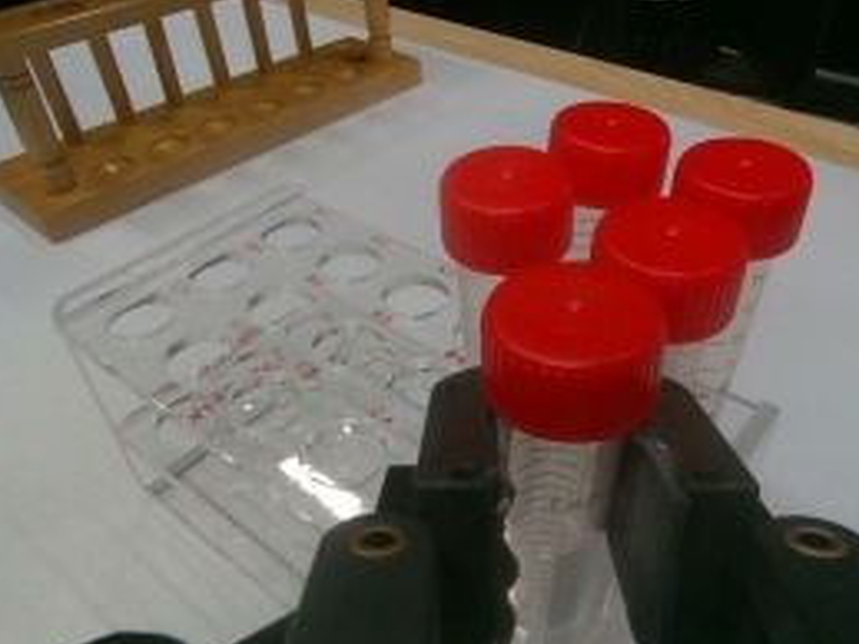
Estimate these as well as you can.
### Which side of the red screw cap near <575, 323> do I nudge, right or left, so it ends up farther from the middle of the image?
left

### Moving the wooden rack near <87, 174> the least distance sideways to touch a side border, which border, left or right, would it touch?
left

